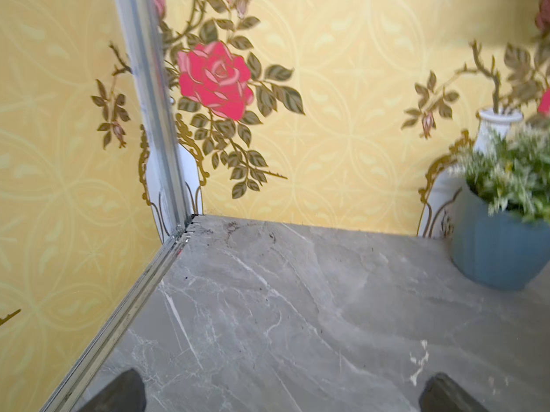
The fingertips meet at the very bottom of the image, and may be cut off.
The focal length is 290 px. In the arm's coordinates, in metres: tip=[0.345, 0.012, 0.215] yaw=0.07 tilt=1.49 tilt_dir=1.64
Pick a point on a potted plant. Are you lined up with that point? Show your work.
Potted plant: at (514, 222)
Going straight down, the gripper lands: below the image
Error right in the image ≈ 0.289 m
Error up in the image ≈ 0.247 m
Image right, in the arm's axes = (cos(yaw), sin(yaw)) = (cos(0.07), sin(0.07)) = (0.998, 0.070)
Image up, in the arm's axes = (-sin(yaw), cos(yaw)) = (-0.070, 0.998)
Move = error right × image right + error up × image up = 0.289 × (0.998, 0.070) + 0.247 × (-0.070, 0.998) = (0.271, 0.267) m
Target = tip + move = (0.345, 0.012) + (0.271, 0.267) = (0.616, 0.279) m
Length of the move = √(0.271² + 0.267²) = 0.380 m
Lined up (within 0.02 m)? 0.380 ≥ 0.02, so no
